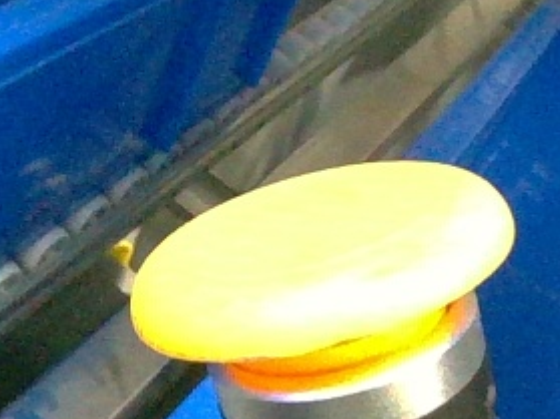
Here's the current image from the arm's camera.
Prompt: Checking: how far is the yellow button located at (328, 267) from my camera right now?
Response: 74 mm

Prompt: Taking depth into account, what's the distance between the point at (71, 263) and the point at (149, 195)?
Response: 75 mm

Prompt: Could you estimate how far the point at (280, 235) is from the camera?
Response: 85 mm

